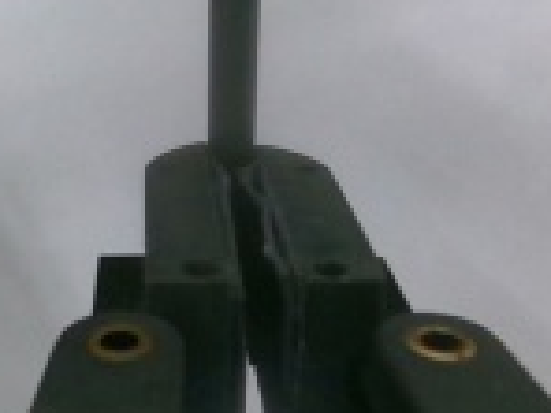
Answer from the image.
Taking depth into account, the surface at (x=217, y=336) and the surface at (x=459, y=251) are 14.7 centimetres apart.
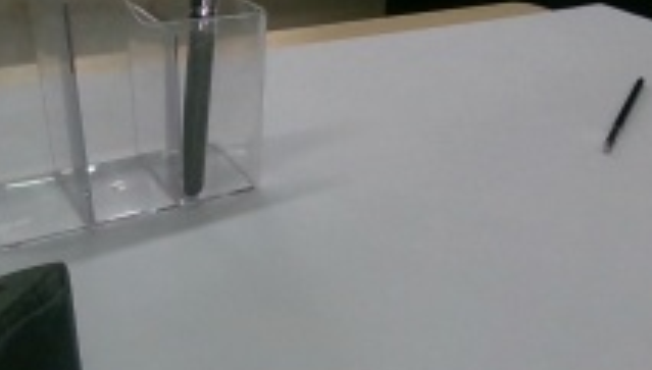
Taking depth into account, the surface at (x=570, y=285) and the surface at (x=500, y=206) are 6.4 centimetres apart.
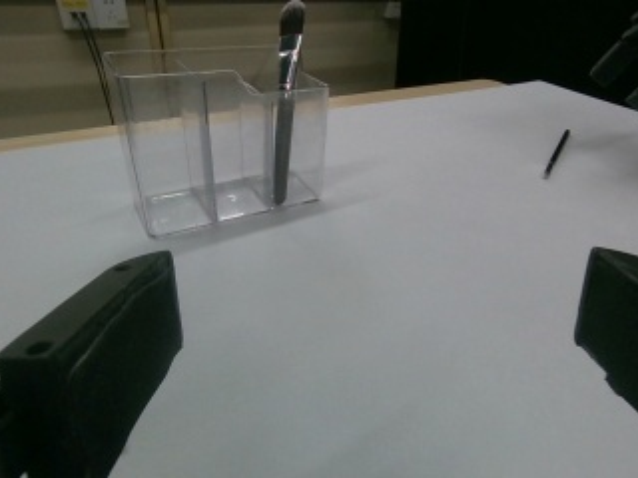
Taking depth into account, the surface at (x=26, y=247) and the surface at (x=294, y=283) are 16.3 centimetres apart.
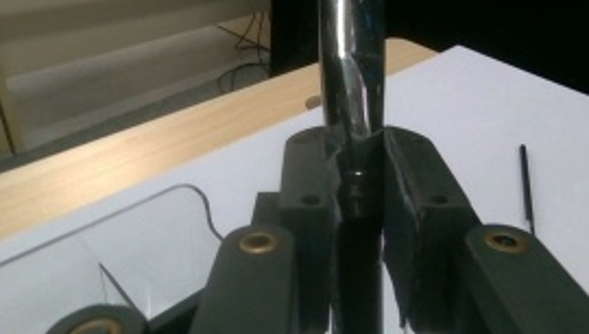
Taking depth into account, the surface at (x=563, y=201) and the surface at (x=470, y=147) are 9.1 centimetres apart.
